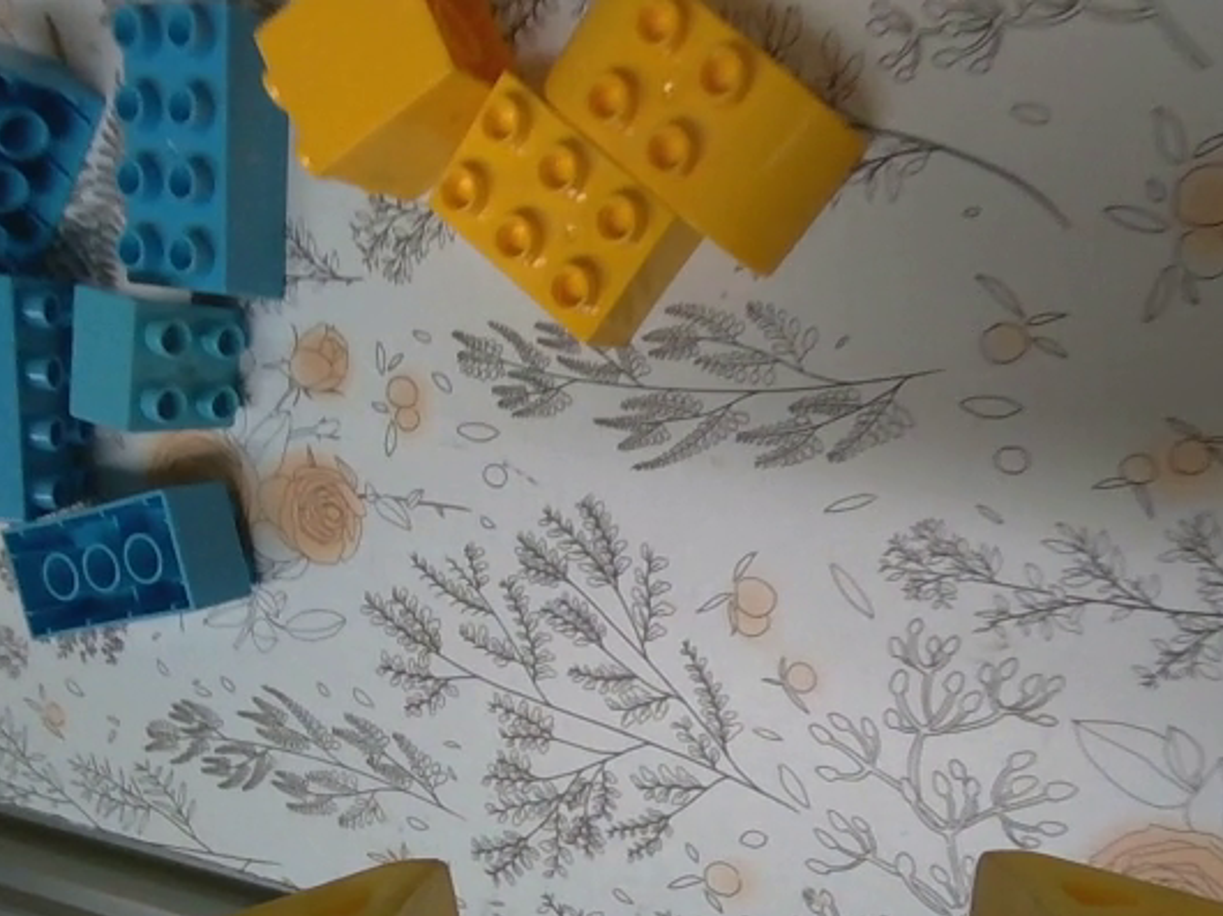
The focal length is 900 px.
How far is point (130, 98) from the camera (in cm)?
20.7
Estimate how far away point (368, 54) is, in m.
0.174
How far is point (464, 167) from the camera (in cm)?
18.4
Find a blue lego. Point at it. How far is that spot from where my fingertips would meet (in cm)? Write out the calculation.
Where the fingertips would meet: pixel (715, 896), depth ≈ 9.3 cm
Blue lego: pixel (160, 552), depth ≈ 22.7 cm
Ahead = object depth − fingertip depth = 22.7 − 9.3 = 13.4 cm
Right of the fingertips ≈ -13.9 cm
Down from the fingertips ≈ -3.6 cm
Distance = √(ahead² + right² + down²) = √(13.4² + (-13.9)² + (-3.6)²) = 19.6 cm
